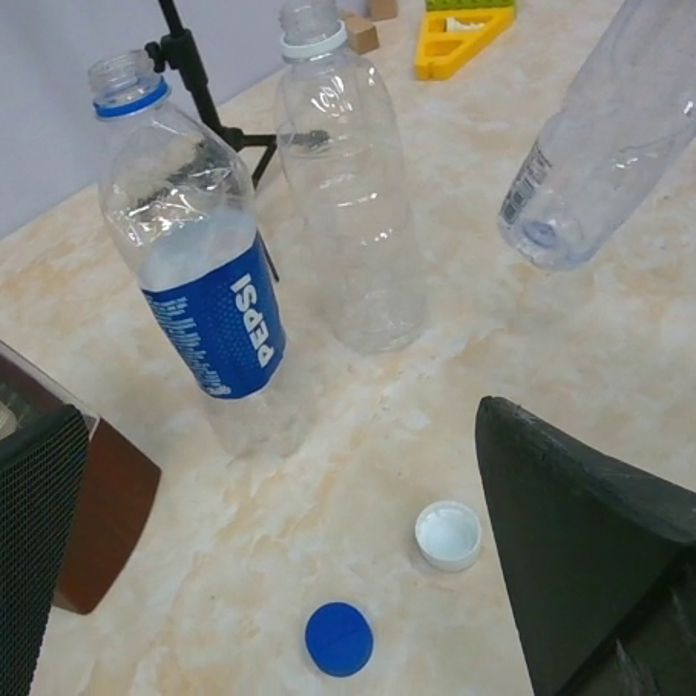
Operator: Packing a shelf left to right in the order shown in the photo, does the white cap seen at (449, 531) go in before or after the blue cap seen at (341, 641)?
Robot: after
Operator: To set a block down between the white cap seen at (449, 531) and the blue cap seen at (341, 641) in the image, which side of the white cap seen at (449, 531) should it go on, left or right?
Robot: left
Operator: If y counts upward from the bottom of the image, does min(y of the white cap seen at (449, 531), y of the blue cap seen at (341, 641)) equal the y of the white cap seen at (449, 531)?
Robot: no
